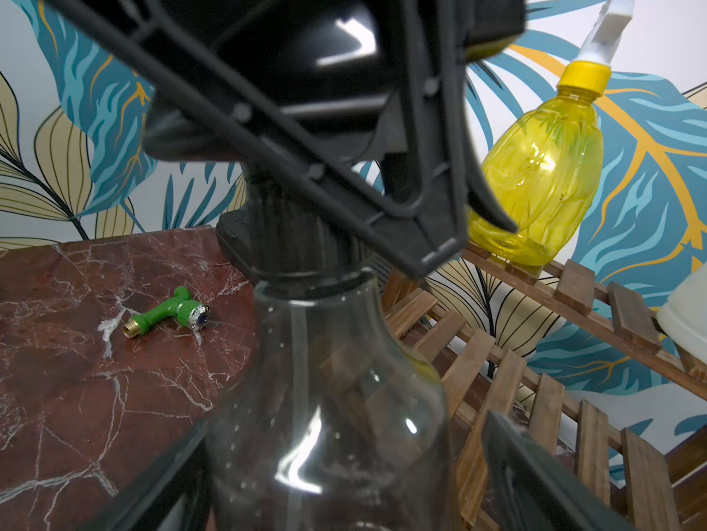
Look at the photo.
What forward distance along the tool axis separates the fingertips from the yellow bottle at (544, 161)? Roughly 16.6 centimeters.
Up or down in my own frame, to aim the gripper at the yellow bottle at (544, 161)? The gripper should go up.
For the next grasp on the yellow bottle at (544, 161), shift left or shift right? Right for the yellow bottle at (544, 161).
